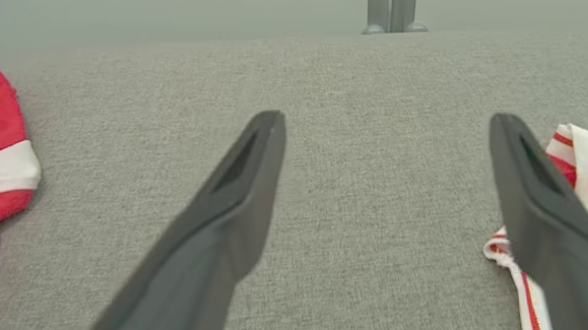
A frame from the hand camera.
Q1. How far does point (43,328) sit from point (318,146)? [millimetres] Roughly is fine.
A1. 154mm

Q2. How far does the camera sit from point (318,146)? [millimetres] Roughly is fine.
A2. 294mm

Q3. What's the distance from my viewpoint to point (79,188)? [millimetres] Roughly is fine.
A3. 283mm

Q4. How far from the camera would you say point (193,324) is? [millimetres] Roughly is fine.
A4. 72mm

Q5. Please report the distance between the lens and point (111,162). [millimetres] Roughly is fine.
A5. 299mm

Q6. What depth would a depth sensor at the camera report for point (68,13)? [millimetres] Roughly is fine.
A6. 713mm

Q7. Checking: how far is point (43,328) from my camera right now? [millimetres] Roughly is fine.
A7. 222mm

